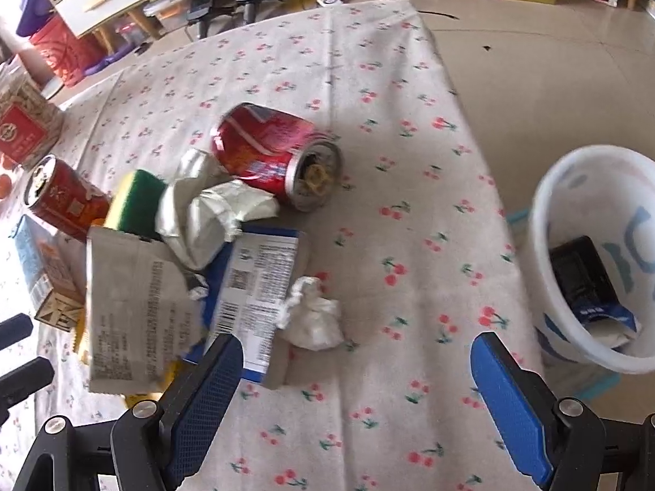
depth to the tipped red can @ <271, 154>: 0.212m.
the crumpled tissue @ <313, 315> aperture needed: 0.035m.
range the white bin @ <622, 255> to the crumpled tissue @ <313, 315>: 0.354m.
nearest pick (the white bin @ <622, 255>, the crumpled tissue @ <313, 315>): The crumpled tissue.
